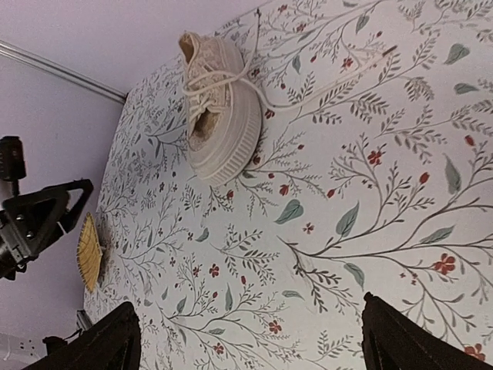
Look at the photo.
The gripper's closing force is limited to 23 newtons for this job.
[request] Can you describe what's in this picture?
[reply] A beige object with a pale cord or strap lies on a light cloth printed with flowers and leaves, with dark gripper parts at the bottom edge and a few other items at the left.
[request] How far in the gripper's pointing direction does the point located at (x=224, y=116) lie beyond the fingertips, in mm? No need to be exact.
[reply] 227 mm
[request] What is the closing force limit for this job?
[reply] The closing force limit is 23 newtons.
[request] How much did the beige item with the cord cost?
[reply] I can't tell its price from the photo.
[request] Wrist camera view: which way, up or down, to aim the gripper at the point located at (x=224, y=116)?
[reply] up
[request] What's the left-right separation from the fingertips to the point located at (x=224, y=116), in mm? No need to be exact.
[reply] 26 mm to the left
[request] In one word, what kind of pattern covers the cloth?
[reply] Floral
